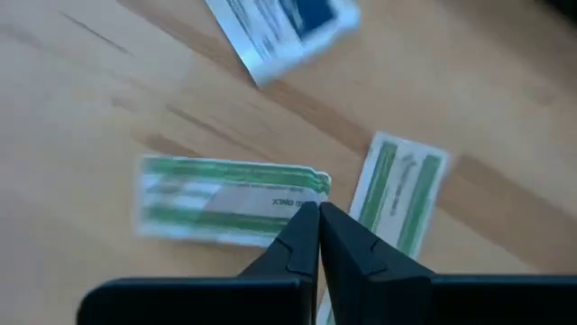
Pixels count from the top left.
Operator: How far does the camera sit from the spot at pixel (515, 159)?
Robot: 12.6 cm
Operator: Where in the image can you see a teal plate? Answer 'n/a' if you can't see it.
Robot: n/a
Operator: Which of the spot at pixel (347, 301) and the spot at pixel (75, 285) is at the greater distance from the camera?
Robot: The spot at pixel (75, 285)
